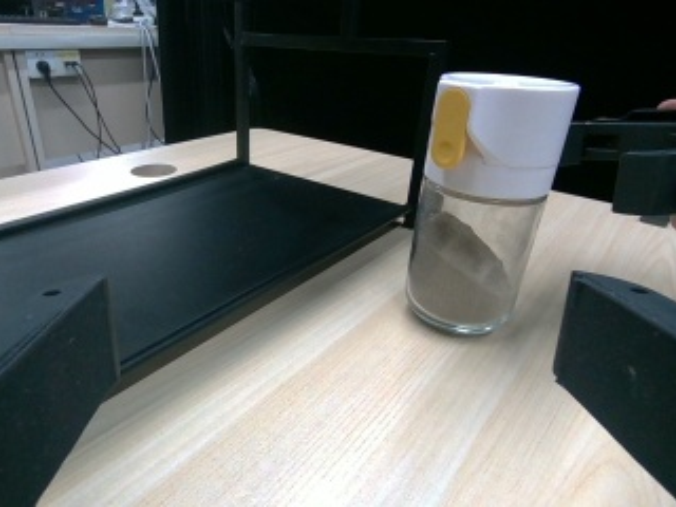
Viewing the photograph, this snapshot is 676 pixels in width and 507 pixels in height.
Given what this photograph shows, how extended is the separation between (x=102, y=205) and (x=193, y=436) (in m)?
0.246

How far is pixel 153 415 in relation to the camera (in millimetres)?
192

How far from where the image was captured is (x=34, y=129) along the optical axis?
4.692 ft

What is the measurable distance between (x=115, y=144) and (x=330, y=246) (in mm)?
1665

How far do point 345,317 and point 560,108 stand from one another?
0.150 m

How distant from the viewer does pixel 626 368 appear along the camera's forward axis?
0.083m

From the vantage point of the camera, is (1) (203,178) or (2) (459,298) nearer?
(2) (459,298)

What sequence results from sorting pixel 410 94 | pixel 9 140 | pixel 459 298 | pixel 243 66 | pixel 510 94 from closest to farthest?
1. pixel 510 94
2. pixel 459 298
3. pixel 243 66
4. pixel 410 94
5. pixel 9 140

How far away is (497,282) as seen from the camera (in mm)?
240

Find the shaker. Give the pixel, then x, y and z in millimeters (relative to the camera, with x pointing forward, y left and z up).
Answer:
[486,199], at (215, -67, 24)

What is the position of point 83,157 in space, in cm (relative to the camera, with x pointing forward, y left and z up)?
(161.2, 93.9, 35.5)

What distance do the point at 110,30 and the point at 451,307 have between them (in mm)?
1770

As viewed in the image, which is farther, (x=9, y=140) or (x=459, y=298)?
(x=9, y=140)

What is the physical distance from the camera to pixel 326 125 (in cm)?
121.8

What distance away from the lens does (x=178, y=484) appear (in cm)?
16.4

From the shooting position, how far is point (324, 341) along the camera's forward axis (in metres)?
0.250

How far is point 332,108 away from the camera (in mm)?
1191

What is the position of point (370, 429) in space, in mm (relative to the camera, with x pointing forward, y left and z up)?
(197, -14, -75)
